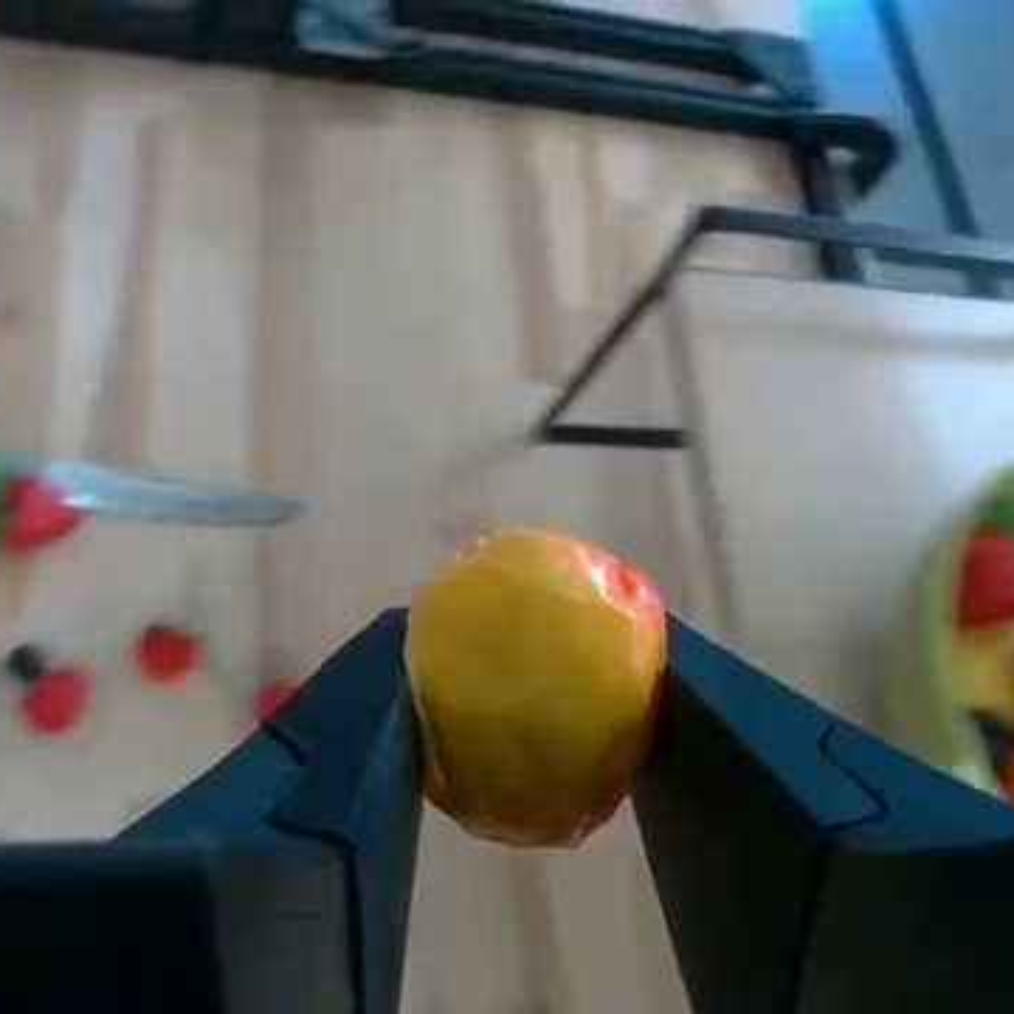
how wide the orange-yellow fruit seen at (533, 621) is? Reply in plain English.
Looks like 2.4cm.
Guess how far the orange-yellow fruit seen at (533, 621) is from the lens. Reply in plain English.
About 8.8cm from the camera.
